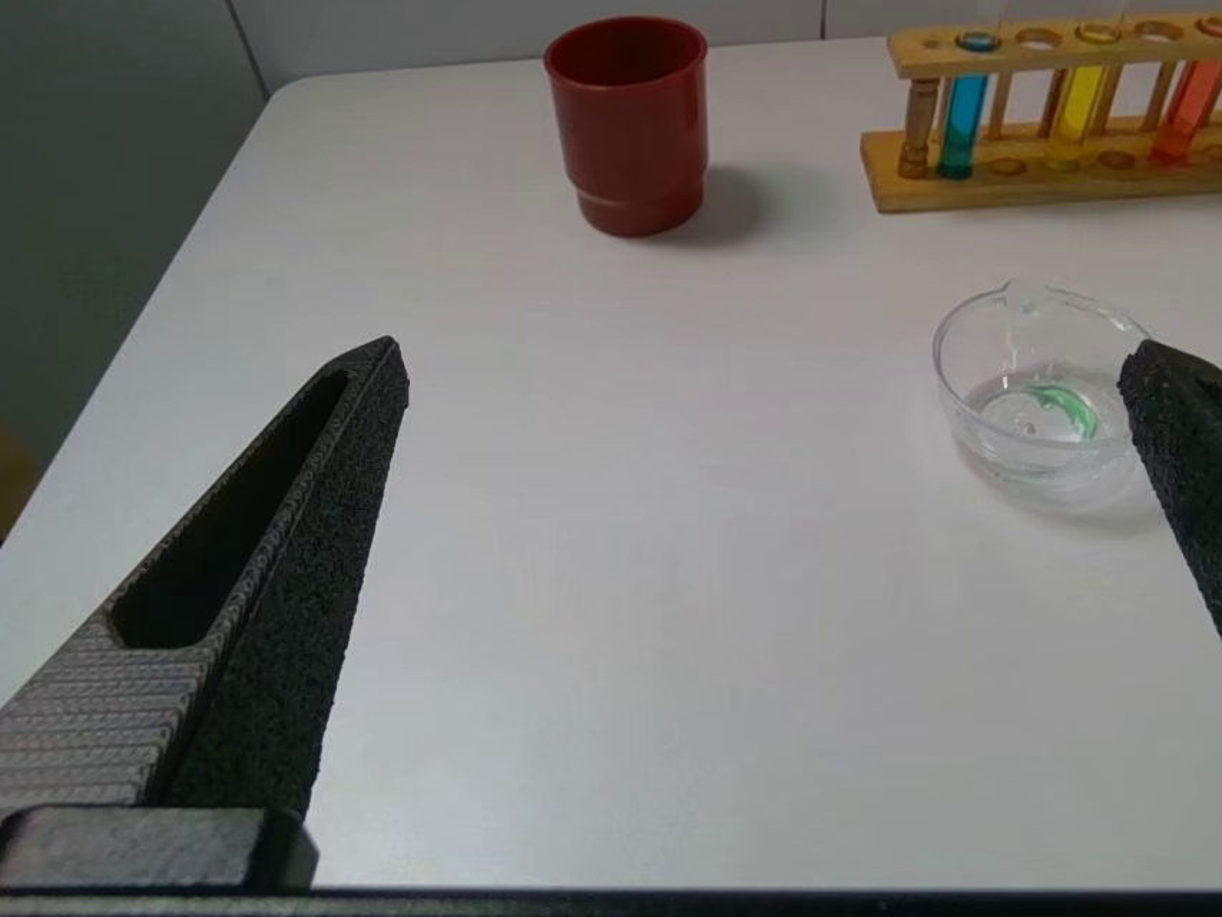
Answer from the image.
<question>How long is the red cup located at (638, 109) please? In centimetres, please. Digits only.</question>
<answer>11.4</answer>
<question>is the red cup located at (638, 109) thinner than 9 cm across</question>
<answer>yes</answer>
